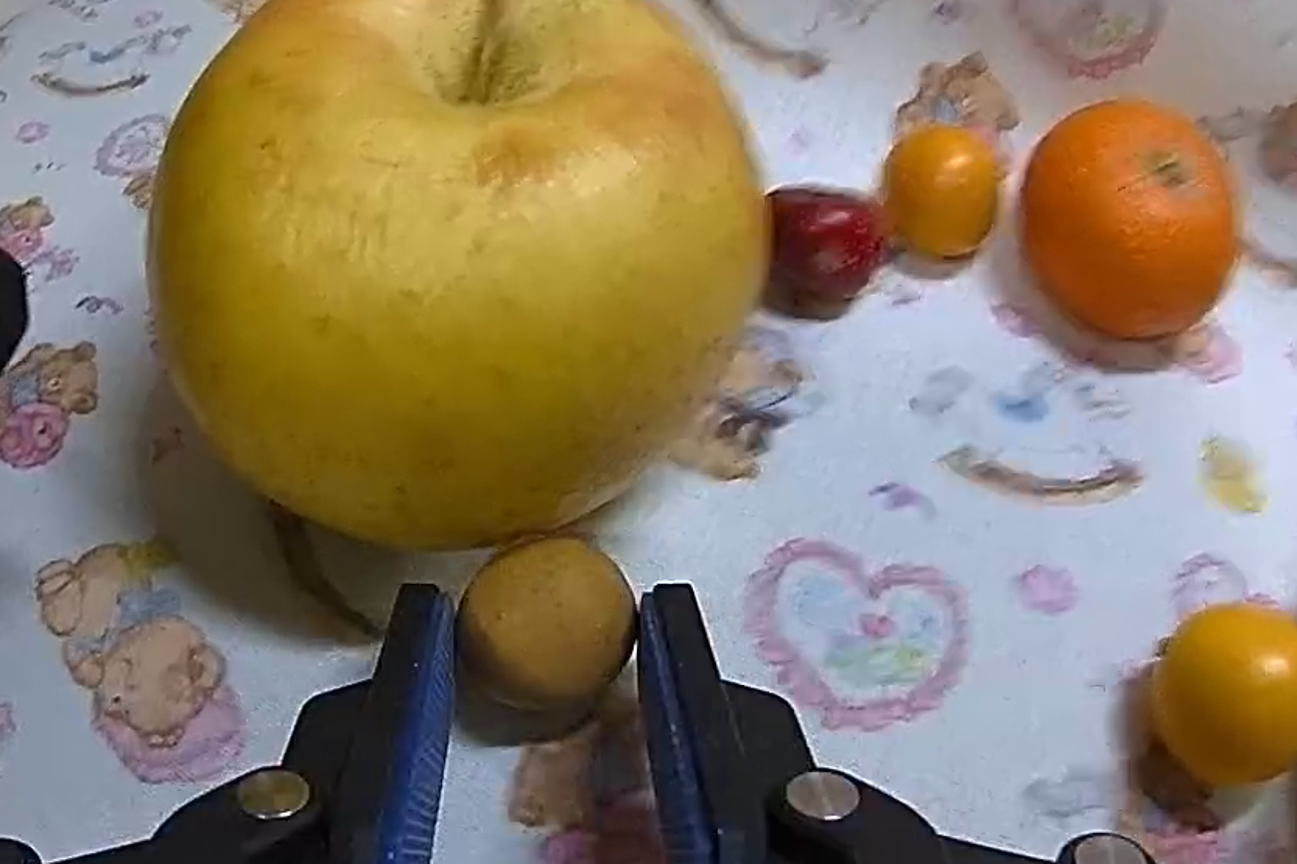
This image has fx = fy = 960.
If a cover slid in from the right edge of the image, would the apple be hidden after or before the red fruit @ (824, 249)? after
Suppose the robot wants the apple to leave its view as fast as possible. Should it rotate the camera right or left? right
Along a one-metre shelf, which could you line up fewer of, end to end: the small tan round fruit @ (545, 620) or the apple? the apple
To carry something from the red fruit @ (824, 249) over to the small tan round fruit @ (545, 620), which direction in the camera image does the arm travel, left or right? left
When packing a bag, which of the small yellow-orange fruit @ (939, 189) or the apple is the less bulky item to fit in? the small yellow-orange fruit
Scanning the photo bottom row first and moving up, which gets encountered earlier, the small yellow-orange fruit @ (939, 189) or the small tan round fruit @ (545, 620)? the small tan round fruit
